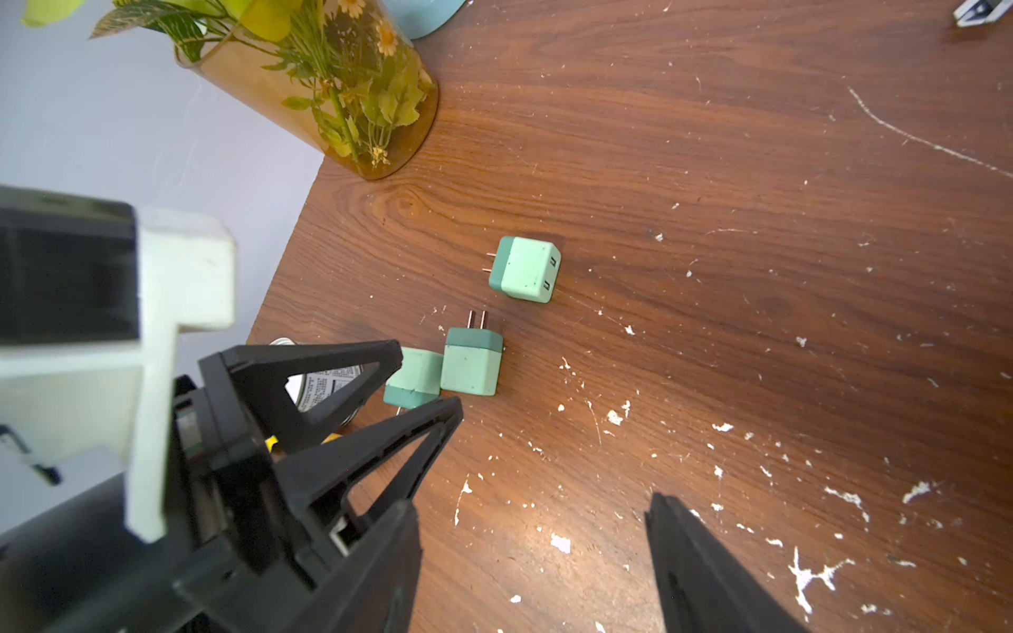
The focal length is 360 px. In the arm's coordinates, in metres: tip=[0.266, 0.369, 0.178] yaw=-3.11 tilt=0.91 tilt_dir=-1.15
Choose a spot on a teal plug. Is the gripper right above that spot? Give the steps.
Teal plug: at (525, 267)
Spot straight below the gripper: (635, 487)
Offset right in the image ≈ -0.063 m
Offset up in the image ≈ 0.150 m
Image right, in the arm's axes = (cos(yaw), sin(yaw)) = (cos(-3.11), sin(-3.11)) = (-1.000, -0.032)
Image up, in the arm's axes = (-sin(yaw), cos(yaw)) = (0.032, -1.000)
Move = offset right × image right + offset up × image up = -0.063 × (-1.000, -0.032) + 0.150 × (0.032, -1.000) = (0.068, -0.148) m
New position = tip + move = (0.266, 0.369) + (0.068, -0.148) = (0.334, 0.221) m
Distance to move = √(0.068² + (-0.148)²) = 0.163 m
Lined up (within 0.02 m)? 0.163 ≥ 0.02, so no
